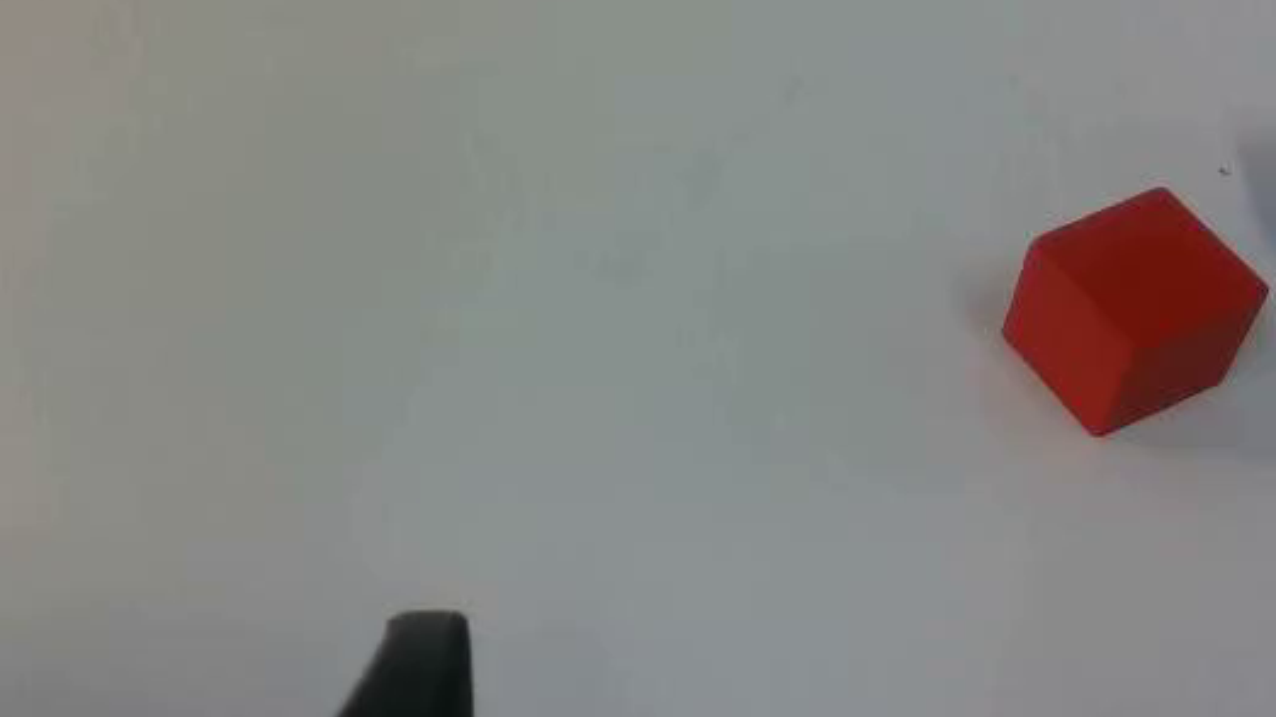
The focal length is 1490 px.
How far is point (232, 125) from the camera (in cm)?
58.2
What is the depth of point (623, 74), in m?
0.590
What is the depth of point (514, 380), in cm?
49.5
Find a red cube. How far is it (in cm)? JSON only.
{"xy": [1133, 309], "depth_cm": 43.7}
